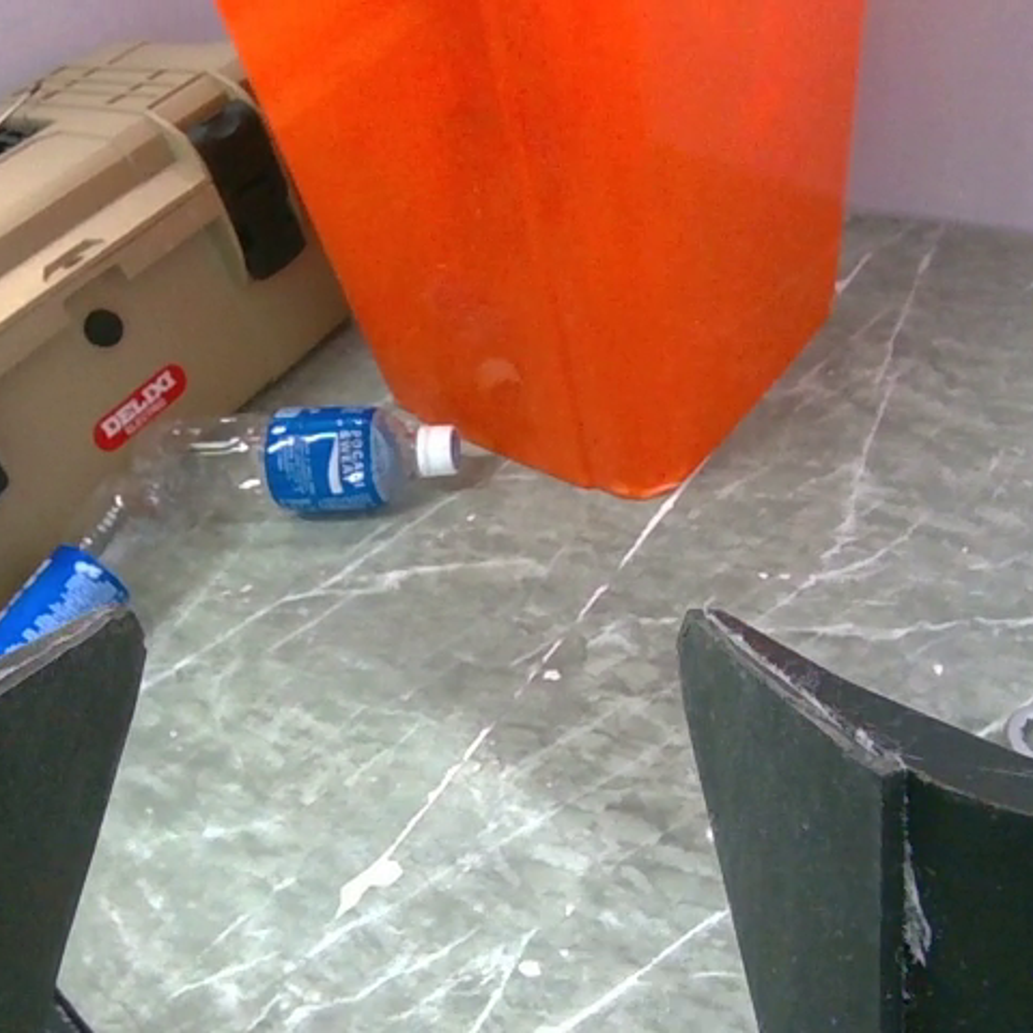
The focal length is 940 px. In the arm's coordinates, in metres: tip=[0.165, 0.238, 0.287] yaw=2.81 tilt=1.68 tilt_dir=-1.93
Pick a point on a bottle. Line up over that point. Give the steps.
Bottle: pixel (330, 461)
Spot straight below the gripper: below the picture
Error right in the picture ≈ -0.130 m
Error up in the picture ≈ 0.335 m
Picture right, in the arm's axes = (cos(yaw), sin(yaw)) = (cos(2.81), sin(2.81)) = (-0.946, 0.326)
Picture up, in the arm's axes = (-sin(yaw), cos(yaw)) = (-0.326, -0.946)
Move = error right × picture right + error up × picture up = -0.130 × (-0.946, 0.326) + 0.335 × (-0.326, -0.946) = (0.014, -0.359) m
Target = tip + move = (0.165, 0.238) + (0.014, -0.359) = (0.179, -0.121) m
Length of the move = √(0.014² + (-0.359)²) = 0.359 m
Lined up before the move (within 0.02 m)? 0.359 ≥ 0.02, so no
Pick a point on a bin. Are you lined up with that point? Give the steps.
Bin: pixel (571, 160)
Spot straight below the gripper: below the picture
Error right in the picture ≈ 0.042 m
Error up in the picture ≈ 0.289 m
Picture right, in the arm's axes = (cos(yaw), sin(yaw)) = (cos(2.81), sin(2.81)) = (-0.946, 0.326)
Picture up, in the arm's axes = (-sin(yaw), cos(yaw)) = (-0.326, -0.946)
Move = error right × picture right + error up × picture up = 0.042 × (-0.946, 0.326) + 0.289 × (-0.326, -0.946) = (-0.134, -0.260) m
Target = tip + move = (0.165, 0.238) + (-0.134, -0.260) = (0.031, -0.022) m
Length of the move = √((-0.134)² + (-0.260)²) = 0.292 m
Lined up (within 0.02 m)? 0.292 ≥ 0.02, so no
